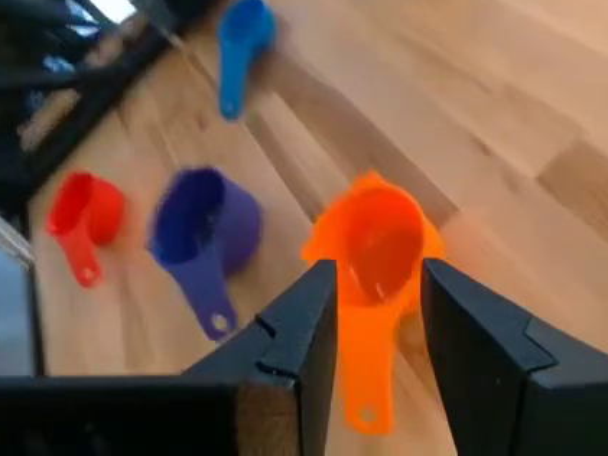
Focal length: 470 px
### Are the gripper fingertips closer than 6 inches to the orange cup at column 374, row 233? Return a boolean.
false

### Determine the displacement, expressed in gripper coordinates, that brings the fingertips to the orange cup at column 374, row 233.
right by 0.5 inches, down by 3.2 inches, forward by 7.8 inches

